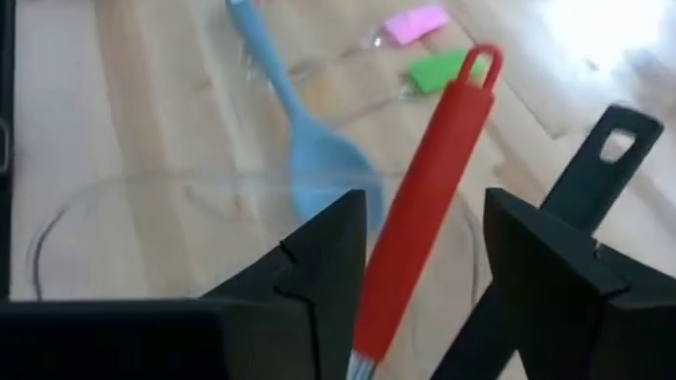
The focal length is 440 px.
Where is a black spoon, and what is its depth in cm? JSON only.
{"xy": [599, 175], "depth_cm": 18.2}
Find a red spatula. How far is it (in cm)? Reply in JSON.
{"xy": [416, 201], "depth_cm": 17.5}
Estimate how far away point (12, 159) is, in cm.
30.0
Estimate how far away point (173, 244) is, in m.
0.28
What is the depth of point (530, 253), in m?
0.08
